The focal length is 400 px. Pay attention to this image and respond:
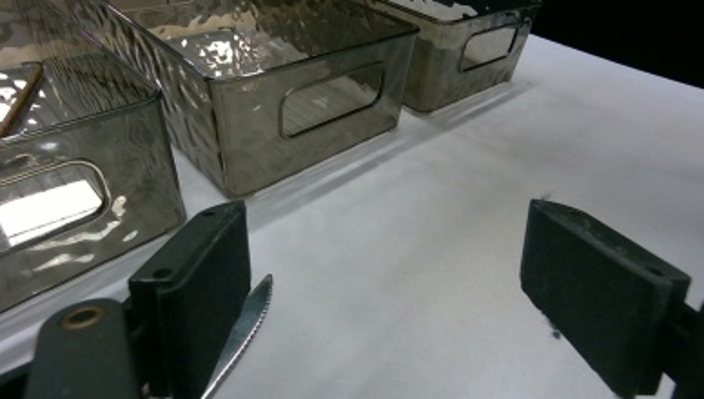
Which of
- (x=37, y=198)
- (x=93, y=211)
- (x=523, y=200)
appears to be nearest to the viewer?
(x=93, y=211)

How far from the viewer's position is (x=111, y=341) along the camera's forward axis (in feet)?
0.19

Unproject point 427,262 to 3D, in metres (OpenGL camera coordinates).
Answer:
(0.040, -0.034, -0.211)

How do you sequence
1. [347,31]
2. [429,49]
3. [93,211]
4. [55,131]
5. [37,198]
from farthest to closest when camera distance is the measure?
[347,31]
[429,49]
[37,198]
[93,211]
[55,131]

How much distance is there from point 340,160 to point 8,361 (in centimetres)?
19.4

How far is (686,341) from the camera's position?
6.1 cm

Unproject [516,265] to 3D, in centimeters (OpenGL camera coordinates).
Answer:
(9.0, -3.6, -21.4)

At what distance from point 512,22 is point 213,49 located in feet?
0.93

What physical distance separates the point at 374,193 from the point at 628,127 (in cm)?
26.3

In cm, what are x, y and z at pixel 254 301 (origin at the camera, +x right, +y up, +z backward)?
(-4.5, -4.7, -18.3)

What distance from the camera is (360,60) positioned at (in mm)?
235

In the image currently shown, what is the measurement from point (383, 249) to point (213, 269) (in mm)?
144

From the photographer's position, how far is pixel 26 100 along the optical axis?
0.920 feet

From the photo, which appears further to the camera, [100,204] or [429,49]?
[429,49]

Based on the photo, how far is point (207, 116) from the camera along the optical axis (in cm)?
20.3

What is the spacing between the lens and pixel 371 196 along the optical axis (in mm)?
247

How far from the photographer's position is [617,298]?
7.0cm

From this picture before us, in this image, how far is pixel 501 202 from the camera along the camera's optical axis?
254mm

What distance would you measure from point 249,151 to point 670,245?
0.26 meters

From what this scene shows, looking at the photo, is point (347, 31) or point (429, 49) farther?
point (347, 31)

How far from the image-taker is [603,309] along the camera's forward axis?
74 millimetres

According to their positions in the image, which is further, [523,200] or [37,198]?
[523,200]

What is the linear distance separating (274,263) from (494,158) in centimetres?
18.3
